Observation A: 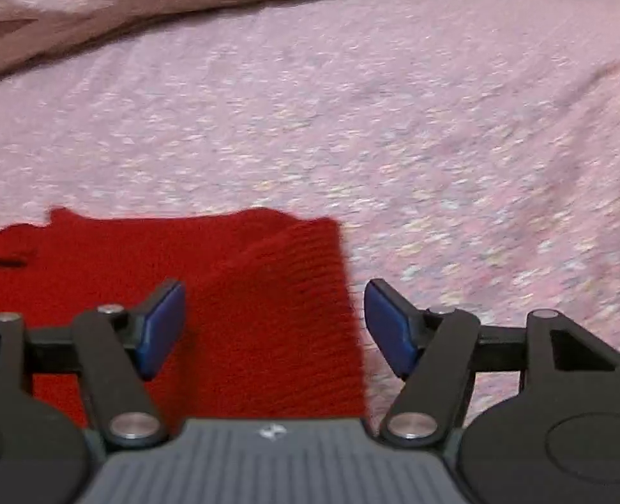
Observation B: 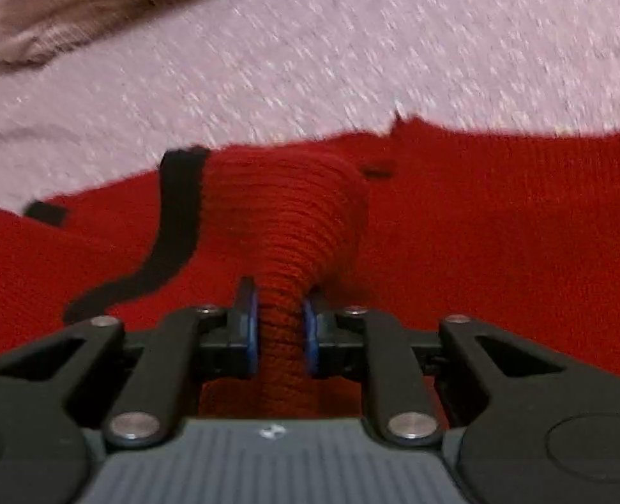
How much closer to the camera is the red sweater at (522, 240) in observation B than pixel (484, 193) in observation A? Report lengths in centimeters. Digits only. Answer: 5.3
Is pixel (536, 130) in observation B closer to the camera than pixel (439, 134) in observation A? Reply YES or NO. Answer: YES
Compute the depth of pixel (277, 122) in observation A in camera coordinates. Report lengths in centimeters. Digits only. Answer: 31.9
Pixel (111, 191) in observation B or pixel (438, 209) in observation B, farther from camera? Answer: pixel (111, 191) in observation B
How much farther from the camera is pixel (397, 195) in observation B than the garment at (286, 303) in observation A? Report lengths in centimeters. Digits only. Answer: 5.9
